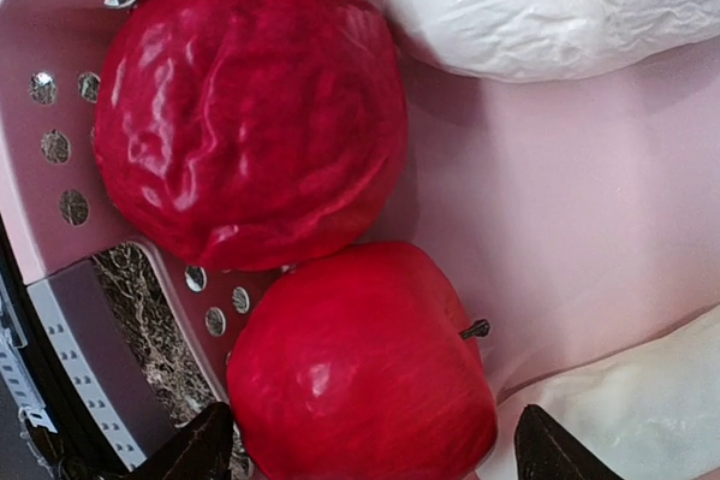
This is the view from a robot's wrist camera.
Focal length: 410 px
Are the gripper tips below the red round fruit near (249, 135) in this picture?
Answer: Yes.
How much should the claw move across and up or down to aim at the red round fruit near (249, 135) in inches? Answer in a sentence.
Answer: Depth aside, aligning with the red round fruit near (249, 135) needs a move of 0.9 inches left and 2.8 inches up.
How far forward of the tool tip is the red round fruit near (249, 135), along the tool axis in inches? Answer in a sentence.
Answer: Moving straight along its axis, the tool tip reaches the level of the red round fruit near (249, 135) after 0.3 inches.
